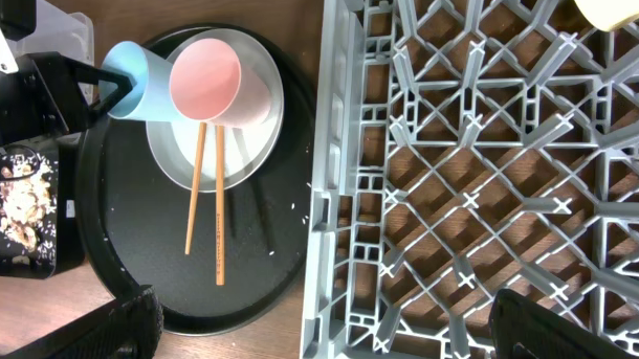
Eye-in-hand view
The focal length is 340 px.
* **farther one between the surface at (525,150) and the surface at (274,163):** surface at (274,163)
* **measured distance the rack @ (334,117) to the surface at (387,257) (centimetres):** 13.7
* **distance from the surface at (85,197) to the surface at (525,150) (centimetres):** 51.7
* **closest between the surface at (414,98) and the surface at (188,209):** surface at (414,98)
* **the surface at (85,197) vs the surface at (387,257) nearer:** surface at (387,257)
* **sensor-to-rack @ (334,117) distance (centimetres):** 28.1
